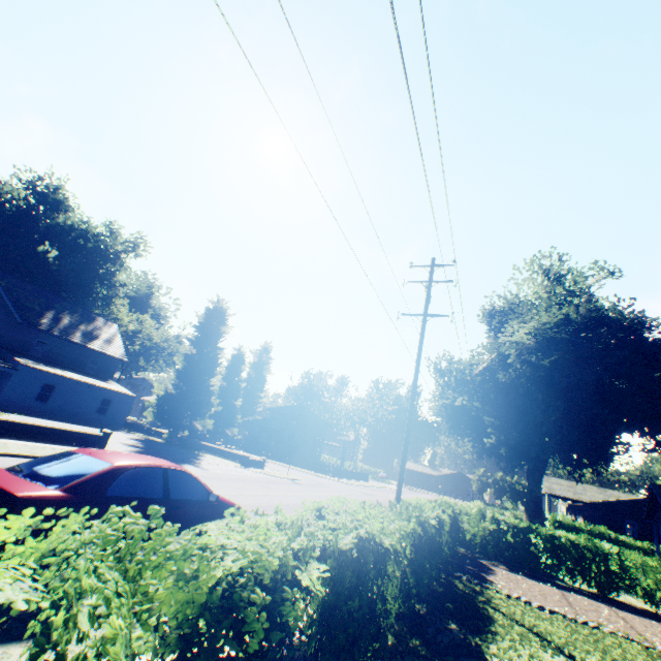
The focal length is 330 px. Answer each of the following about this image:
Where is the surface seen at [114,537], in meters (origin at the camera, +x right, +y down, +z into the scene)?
(-1.11, 1.06, 1.69)

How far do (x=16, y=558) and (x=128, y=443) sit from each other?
25381 mm

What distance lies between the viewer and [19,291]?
3156cm

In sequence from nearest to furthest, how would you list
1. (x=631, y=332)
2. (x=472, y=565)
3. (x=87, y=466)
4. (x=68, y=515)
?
(x=68, y=515)
(x=87, y=466)
(x=472, y=565)
(x=631, y=332)

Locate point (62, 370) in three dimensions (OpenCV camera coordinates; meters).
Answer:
(-24.07, 3.57, 29.69)

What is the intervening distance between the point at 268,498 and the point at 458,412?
24784 mm

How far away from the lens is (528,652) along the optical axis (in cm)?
592

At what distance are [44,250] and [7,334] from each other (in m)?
12.3

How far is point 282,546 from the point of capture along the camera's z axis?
215 centimetres

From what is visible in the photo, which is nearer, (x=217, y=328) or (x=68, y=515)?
(x=68, y=515)

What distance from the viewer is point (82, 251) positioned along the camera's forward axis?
4525 centimetres

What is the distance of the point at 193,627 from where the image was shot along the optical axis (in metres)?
1.68

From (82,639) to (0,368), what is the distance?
3315 centimetres

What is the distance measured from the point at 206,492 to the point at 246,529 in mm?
4165

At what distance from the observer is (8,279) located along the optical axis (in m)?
31.7

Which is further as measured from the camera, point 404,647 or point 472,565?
point 472,565

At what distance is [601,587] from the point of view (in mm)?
12883

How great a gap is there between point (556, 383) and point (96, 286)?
188ft

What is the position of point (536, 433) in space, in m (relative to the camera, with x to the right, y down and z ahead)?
(16.43, 8.20, 26.36)

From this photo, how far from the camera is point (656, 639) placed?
28.9 ft

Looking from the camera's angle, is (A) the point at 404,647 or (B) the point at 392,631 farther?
(B) the point at 392,631

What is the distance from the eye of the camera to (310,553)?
2744 mm

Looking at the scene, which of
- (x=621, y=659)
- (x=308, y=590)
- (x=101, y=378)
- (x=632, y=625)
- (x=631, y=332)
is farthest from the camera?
(x=101, y=378)
